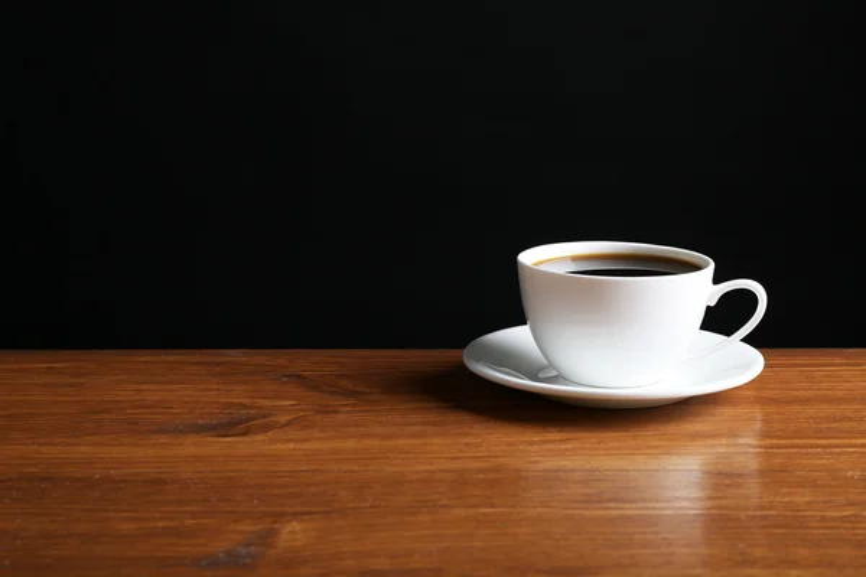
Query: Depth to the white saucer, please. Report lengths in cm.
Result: 86.4 centimeters
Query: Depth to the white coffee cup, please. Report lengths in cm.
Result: 80.2 centimeters
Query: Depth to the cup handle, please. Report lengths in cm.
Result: 85.2 centimeters
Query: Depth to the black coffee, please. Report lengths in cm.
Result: 86.1 centimeters
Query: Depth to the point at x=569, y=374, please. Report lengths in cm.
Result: 83.5 centimeters
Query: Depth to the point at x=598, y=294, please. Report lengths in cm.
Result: 79.9 centimeters
